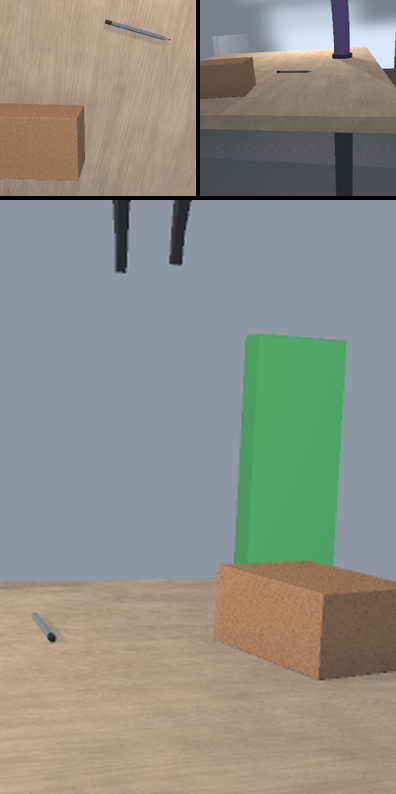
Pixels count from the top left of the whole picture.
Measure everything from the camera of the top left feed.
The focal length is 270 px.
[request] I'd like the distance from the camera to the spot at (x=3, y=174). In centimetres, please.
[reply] Somewhere near 50.1 cm.
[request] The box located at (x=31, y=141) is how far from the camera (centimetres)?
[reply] Close to 47.7 cm.
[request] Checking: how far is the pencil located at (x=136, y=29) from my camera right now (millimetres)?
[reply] 474 mm from the camera.
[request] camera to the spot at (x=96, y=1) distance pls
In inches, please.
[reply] It's about 18.7 in away.
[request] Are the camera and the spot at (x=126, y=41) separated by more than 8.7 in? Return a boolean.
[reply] True
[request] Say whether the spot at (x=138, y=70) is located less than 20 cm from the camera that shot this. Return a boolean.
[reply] False
